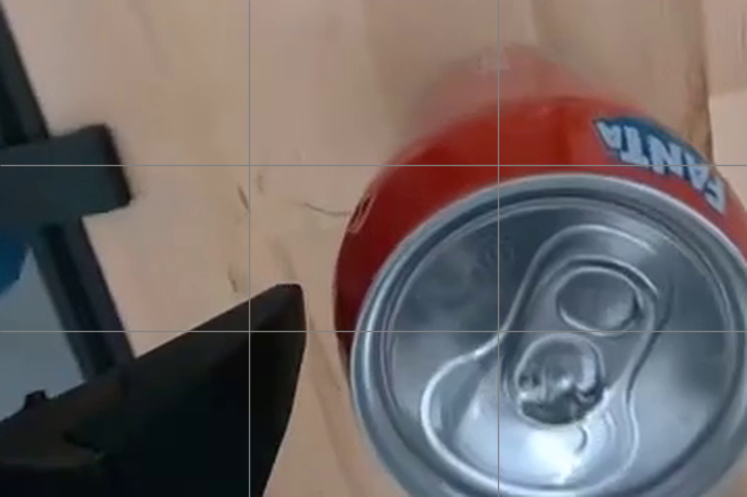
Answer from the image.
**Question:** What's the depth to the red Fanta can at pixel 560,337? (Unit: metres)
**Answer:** Around 0.085 m.

